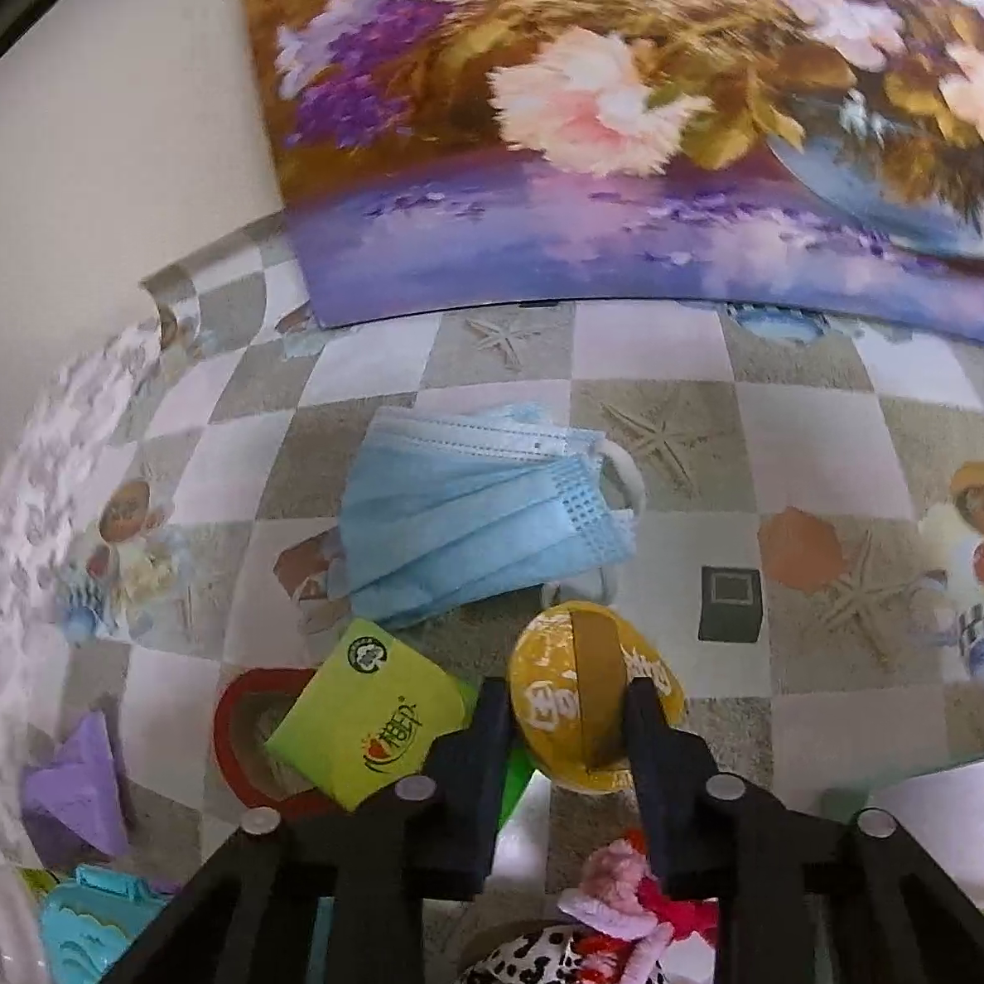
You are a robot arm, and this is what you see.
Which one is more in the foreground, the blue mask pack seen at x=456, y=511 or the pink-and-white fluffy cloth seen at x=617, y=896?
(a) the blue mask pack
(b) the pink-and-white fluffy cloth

b

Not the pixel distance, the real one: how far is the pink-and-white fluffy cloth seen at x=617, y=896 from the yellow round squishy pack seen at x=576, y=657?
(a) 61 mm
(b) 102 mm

a

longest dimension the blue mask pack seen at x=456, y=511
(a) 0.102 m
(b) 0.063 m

a

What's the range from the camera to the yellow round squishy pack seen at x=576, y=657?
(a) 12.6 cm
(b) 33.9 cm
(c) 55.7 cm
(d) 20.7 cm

a

